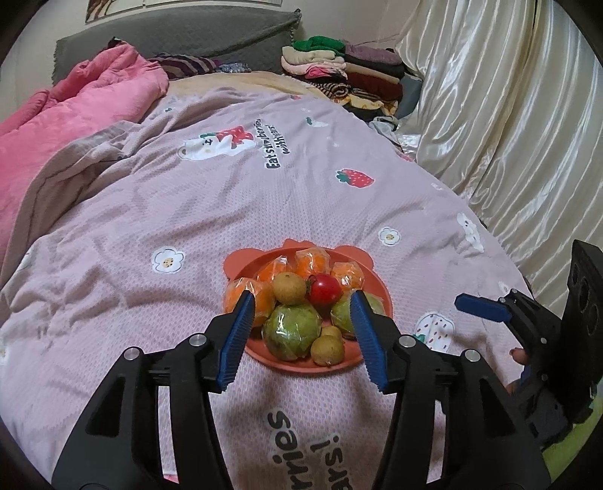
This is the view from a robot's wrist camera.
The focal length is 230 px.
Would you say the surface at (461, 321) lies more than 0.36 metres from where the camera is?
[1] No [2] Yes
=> [1]
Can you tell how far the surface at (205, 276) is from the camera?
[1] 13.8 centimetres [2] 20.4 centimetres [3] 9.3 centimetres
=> [2]
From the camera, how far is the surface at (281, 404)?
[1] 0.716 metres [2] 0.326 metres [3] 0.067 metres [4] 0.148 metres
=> [4]
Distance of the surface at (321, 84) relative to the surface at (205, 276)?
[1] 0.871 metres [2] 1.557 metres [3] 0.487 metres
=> [2]
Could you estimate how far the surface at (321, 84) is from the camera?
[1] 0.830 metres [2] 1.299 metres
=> [2]
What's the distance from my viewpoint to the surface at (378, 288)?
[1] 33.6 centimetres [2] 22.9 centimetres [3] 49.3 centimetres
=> [2]
